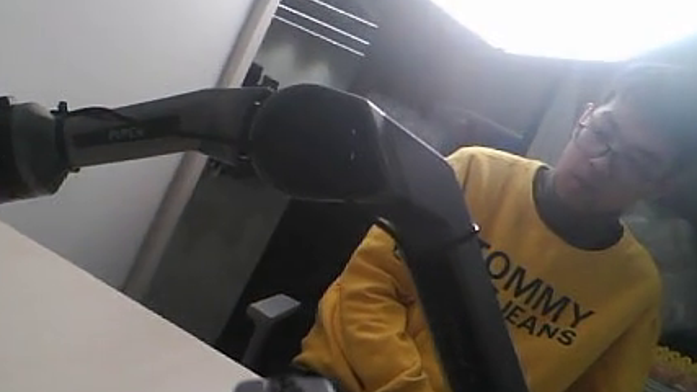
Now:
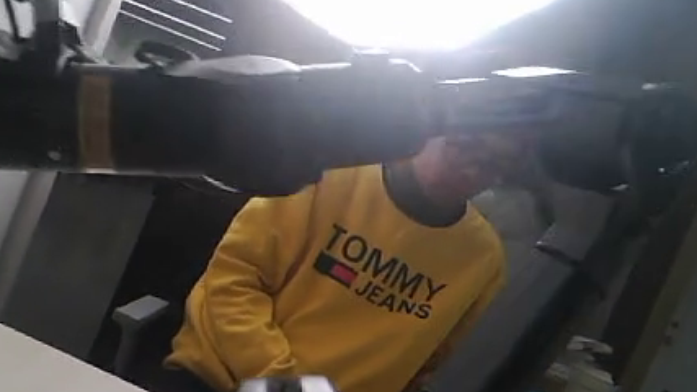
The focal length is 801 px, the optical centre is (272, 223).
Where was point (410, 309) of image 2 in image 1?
[552, 334]
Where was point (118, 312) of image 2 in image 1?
[252, 308]
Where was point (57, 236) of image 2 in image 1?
[194, 227]
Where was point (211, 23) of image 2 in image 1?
[356, 28]
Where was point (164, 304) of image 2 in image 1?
[295, 304]
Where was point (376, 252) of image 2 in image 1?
[519, 271]
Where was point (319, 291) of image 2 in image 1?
hidden
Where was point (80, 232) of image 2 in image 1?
[216, 225]
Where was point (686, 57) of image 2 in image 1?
out of view
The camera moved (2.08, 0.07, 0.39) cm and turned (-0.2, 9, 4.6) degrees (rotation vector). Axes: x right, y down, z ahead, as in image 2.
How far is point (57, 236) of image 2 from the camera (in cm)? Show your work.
Same point in image 1: (194, 227)
Lens distortion: small
Without the rotation = (194, 227) rotated by (0.2, -9, -4.6) degrees = (65, 236)
Shift in x = 65 - 57 = 8 px, too small to triangulate
Depth by eye: about 308.0 cm
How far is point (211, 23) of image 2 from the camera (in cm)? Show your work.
Same point in image 1: (356, 28)
Lens distortion: small
Without the rotation = (356, 28) rotated by (0.2, -9, -4.6) degrees = (214, 24)
Shift in x = 214 - 211 = 3 px, too small to triangulate
Depth by eye: about 320.4 cm
